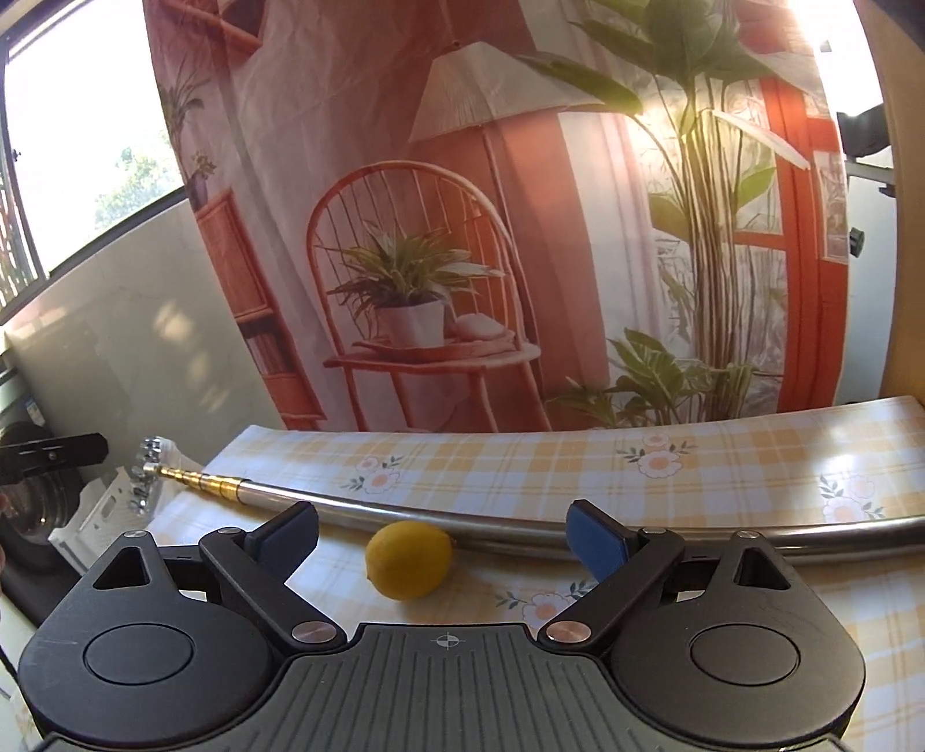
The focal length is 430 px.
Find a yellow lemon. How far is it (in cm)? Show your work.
Location: (409, 557)
Endpoints: (365, 561), (450, 561)
Size in the image = 450 − 365 = 85 px
True size ≈ 5.8 cm
Depth = focal length × true size / size in the image = 430 × 5.8 / 85 = 29.3 cm
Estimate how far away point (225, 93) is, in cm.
62.1
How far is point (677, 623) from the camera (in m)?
0.055
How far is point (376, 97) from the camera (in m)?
0.533
